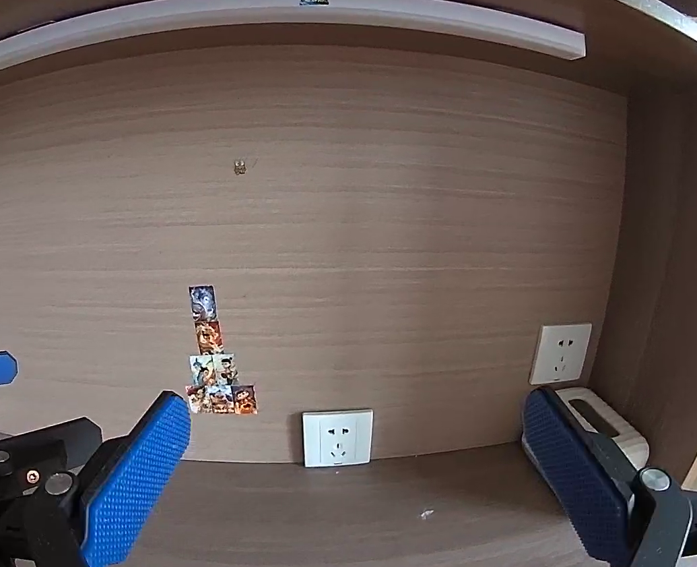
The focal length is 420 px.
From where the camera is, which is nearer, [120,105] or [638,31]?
[638,31]

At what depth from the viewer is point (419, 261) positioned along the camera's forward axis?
43.2 cm

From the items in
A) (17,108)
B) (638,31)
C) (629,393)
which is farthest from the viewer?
(629,393)

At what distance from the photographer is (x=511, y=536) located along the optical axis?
35.3cm

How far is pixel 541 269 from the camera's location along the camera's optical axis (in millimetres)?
450

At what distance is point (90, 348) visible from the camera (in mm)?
425

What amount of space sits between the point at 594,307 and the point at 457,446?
260 millimetres

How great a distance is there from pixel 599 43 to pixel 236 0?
12.03 inches

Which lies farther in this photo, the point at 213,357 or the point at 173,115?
the point at 213,357

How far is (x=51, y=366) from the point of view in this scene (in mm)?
426

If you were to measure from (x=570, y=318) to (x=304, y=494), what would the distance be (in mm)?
387

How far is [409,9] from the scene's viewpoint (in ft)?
0.812

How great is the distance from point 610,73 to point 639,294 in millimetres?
281

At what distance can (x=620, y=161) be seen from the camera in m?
0.419

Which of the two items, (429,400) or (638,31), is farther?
(429,400)

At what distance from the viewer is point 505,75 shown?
38.0 centimetres

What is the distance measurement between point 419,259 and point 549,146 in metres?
0.199

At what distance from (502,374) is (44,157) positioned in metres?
0.602

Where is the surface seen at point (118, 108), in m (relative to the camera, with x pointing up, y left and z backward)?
(0.178, 0.237, -0.351)

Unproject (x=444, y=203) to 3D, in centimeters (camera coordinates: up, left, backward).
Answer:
(8.3, -9.9, -41.6)

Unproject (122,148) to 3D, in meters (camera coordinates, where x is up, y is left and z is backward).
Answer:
(0.137, 0.231, -0.365)

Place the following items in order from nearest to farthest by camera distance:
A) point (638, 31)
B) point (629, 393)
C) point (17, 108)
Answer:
point (638, 31), point (17, 108), point (629, 393)

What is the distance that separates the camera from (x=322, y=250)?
419 millimetres
